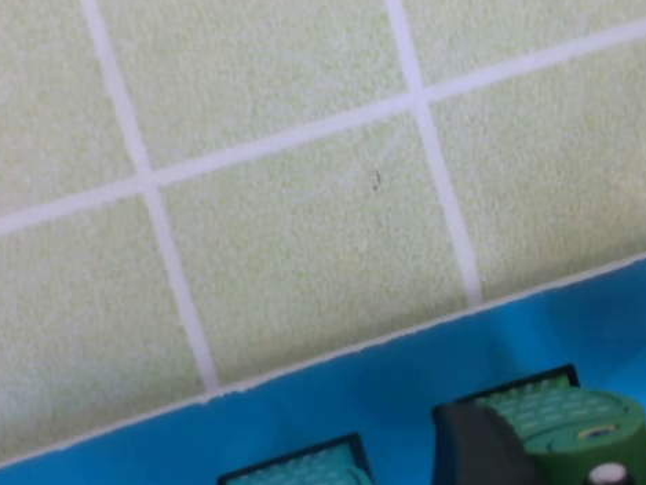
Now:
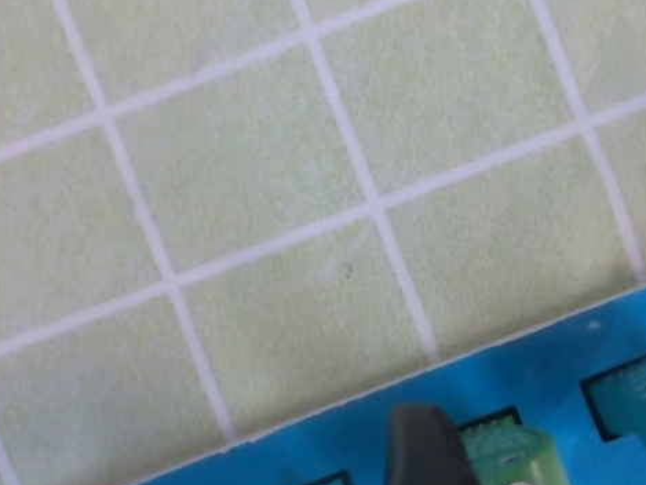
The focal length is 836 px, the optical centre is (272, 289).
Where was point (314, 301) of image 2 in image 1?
[331, 216]
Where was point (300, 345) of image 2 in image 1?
[309, 271]
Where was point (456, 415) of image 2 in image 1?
[498, 372]
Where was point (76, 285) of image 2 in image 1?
[19, 174]
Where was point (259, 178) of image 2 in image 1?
[270, 49]
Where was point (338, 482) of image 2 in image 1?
[345, 447]
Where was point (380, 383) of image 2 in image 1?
[406, 326]
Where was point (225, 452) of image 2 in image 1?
[204, 403]
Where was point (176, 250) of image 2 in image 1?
[156, 136]
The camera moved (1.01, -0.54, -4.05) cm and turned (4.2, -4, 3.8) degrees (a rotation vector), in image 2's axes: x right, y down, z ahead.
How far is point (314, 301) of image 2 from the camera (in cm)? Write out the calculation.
Same point in image 1: (331, 216)
Lens distortion: small
Corrected for the turn = (331, 216) rotated by (-4.2, 4, -3.8) degrees = (387, 271)
Parallax in x = 387 - 314 = 73 px
Pixels from centre = 387 - 272 = 115 px
Depth = (focal length × move right - pixels from centre × move ahead) / parallax = (836 × 1.01 - 115 × (-4.05)) / 73 = (844.36 - (-465.75)) / 73 = 1310.11 / 73 = 17.9 cm
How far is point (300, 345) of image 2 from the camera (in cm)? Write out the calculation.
Same point in image 1: (309, 271)
Lens distortion: small
Corrected for the turn = (309, 271) rotated by (-4.2, 4, -3.8) degrees = (369, 328)
Parallax in x = 369 - 300 = 69 px
Pixels from centre = 369 - 272 = 97 px
Depth = (focal length × move right - pixels from centre × move ahead) / parallax = (836 × 1.01 - 97 × (-4.05)) / 69 = (844.36 - (-392.85)) / 69 = 1237.21 / 69 = 17.9 cm
